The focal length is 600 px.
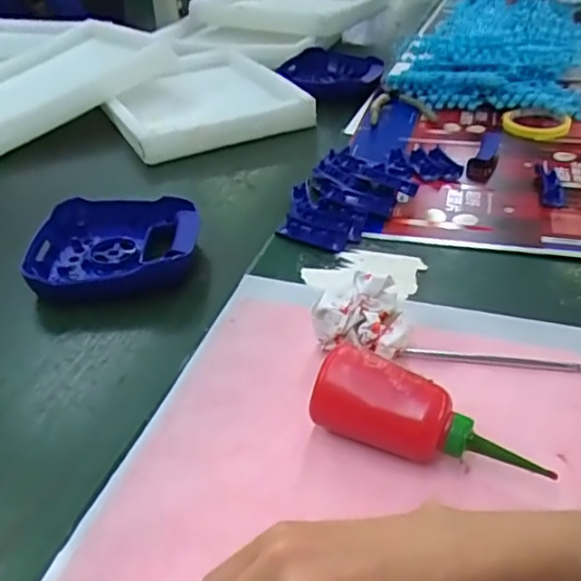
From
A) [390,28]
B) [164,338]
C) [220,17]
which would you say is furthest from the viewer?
[390,28]

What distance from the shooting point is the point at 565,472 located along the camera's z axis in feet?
1.439

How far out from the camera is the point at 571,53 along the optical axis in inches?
40.79

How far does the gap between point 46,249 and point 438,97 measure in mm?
649

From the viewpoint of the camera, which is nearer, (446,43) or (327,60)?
(446,43)

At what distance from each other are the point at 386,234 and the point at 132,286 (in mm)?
290

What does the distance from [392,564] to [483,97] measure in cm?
83.1

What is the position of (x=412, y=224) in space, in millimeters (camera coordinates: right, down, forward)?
(144, -78, 714)

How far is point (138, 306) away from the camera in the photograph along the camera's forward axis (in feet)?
2.114

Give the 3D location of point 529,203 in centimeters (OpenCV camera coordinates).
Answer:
(29.2, -10.7, 73.7)

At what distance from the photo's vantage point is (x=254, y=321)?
23.12 inches

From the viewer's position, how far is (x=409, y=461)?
1.453 feet

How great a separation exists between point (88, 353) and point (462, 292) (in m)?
0.372

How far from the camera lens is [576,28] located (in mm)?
1103

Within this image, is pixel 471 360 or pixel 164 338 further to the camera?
pixel 164 338

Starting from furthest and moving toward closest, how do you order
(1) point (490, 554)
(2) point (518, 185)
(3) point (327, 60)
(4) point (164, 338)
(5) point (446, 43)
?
(3) point (327, 60), (5) point (446, 43), (2) point (518, 185), (4) point (164, 338), (1) point (490, 554)

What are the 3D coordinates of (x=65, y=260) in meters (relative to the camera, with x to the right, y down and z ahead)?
(-0.260, -0.035, 0.696)

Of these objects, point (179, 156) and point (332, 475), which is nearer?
point (332, 475)

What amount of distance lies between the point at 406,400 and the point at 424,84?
71.7 centimetres

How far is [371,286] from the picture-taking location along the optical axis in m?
0.519

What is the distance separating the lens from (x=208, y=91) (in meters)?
1.110

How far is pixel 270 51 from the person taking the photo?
44.58 inches

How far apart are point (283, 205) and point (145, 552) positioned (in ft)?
1.615
